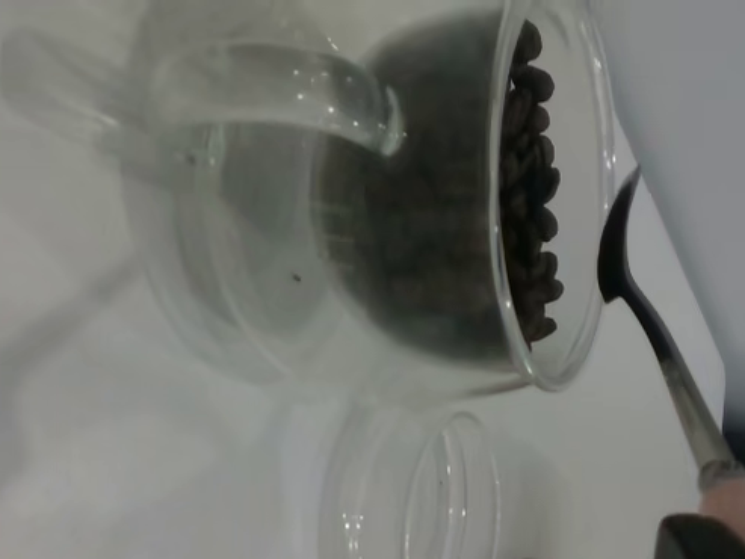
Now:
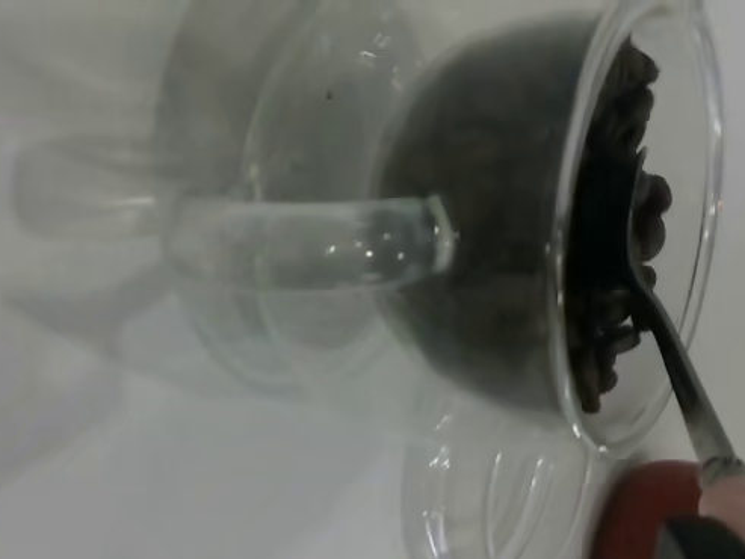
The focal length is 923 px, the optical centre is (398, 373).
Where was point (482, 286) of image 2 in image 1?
[429, 171]
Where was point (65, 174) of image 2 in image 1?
[46, 65]
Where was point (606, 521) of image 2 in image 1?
out of view
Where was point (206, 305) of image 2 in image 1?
[157, 239]
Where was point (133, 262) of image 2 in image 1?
[96, 169]
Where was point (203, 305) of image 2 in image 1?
[154, 238]
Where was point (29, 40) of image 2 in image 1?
out of view
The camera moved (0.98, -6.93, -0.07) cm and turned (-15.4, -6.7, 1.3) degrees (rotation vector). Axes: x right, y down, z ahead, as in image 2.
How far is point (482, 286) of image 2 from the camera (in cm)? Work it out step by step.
Match in image 1: (429, 171)
Lens distortion: small
With the camera's turn undone = (429, 171) rotated by (15.4, 6.7, -1.3) degrees = (539, -119)
Parallax in y = -119 − 286 = -405 px
Pixels from centre = -119 − 373 = -492 px
Depth = (focal length × move down − pixels from centre × move ahead) / parallax = (923 × (-6.93) − (-492) × (-0.07)) / (-405) = (-6396.39 − 34.44) / (-405) = -6430.83 / (-405) = 15.9 cm
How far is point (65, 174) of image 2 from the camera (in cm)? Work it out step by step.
Match in image 1: (46, 65)
Lens distortion: small
With the camera's turn undone = (46, 65) rotated by (15.4, 6.7, -1.3) degrees = (116, -218)
Parallax in y = -218 − 174 = -392 px
Pixels from centre = -218 − 373 = -591 px
Depth = (focal length × move down − pixels from centre × move ahead) / parallax = (923 × (-6.93) − (-591) × (-0.07)) / (-392) = (-6396.39 − 41.37) / (-392) = -6437.76 / (-392) = 16.4 cm
